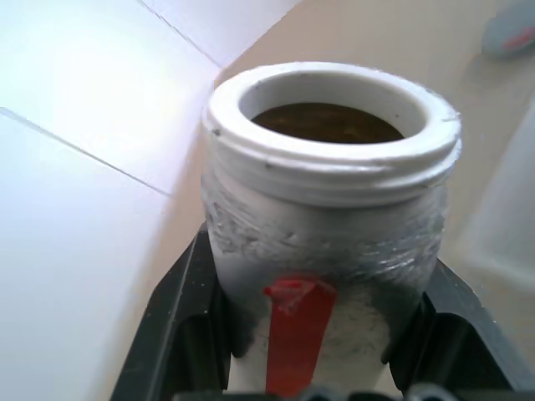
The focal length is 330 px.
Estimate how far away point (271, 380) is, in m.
0.069
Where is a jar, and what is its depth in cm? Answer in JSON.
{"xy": [340, 220], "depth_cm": 5.0}
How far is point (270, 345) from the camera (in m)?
0.062
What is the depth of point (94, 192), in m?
0.567
